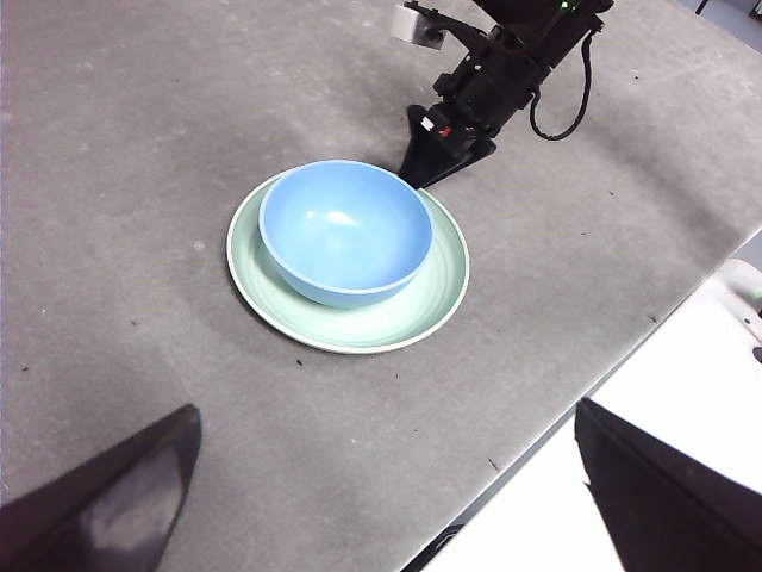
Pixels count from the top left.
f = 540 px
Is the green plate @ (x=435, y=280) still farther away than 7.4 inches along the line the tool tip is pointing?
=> Yes
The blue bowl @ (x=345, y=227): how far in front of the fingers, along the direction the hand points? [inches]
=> Around 14.2 inches
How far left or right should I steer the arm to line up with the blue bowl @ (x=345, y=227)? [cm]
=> 4.0 centimetres left
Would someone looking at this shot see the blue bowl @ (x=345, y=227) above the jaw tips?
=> Yes
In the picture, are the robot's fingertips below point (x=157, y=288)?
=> Yes
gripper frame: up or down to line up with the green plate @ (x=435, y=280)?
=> Down
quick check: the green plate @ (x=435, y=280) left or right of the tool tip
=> Right
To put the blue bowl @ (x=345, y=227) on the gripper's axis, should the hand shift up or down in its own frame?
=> Down
